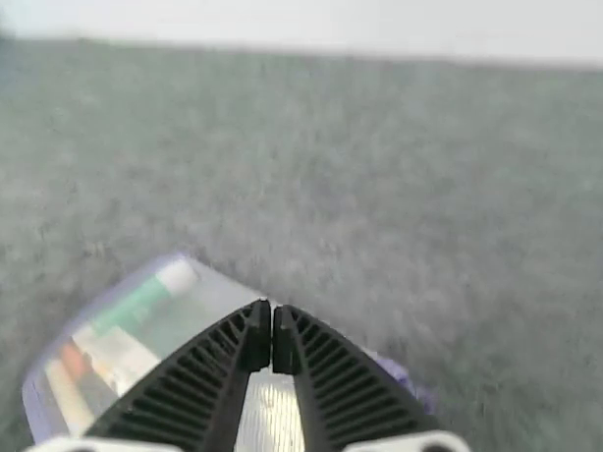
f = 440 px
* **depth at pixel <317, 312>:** 0.306 m
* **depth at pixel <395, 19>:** 0.489 m
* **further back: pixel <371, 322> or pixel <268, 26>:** Pixel <268, 26>
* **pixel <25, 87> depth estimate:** 0.481 m
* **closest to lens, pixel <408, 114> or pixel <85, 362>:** Pixel <85, 362>
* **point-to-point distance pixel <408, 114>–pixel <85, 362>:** 0.355 m
